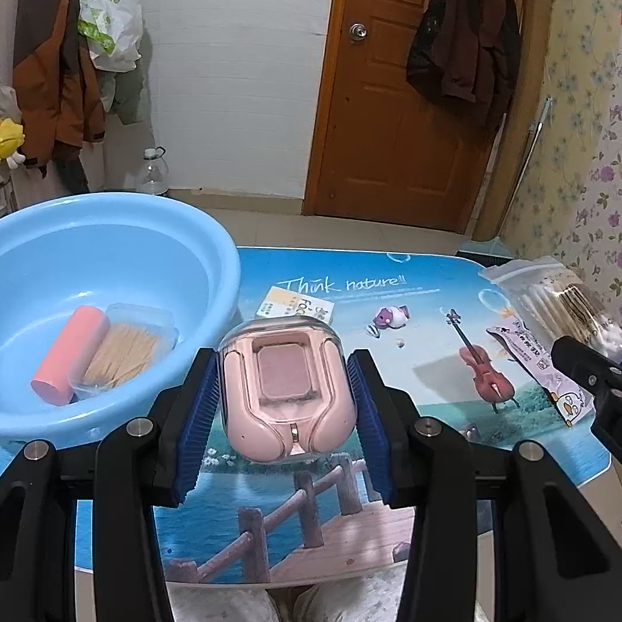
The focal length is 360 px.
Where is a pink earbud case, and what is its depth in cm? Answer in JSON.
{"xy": [289, 406], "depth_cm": 9.5}
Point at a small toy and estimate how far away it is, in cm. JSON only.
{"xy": [10, 134], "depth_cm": 68.4}
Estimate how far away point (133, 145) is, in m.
1.536
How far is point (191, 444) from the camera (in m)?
0.075
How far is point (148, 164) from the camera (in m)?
1.477
